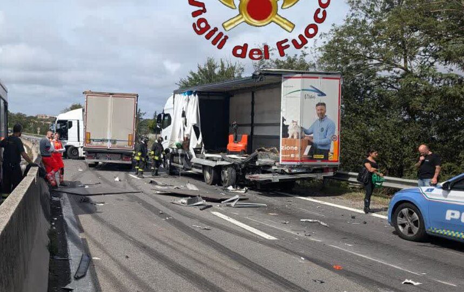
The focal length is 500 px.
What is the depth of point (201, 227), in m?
9.328
